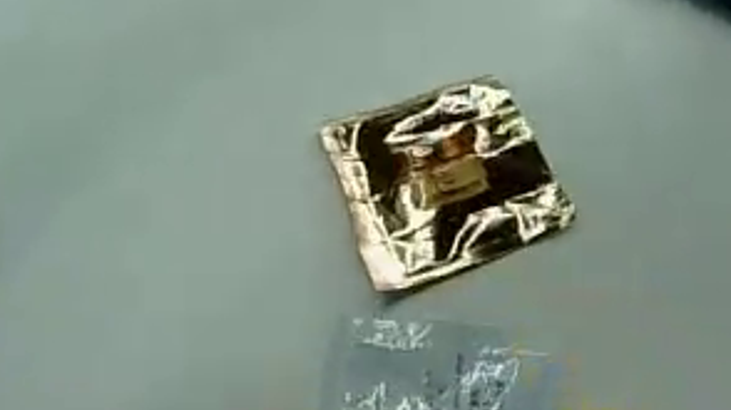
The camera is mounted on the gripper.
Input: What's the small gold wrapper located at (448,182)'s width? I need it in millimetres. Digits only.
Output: 62
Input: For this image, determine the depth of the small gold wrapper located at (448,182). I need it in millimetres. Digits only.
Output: 159
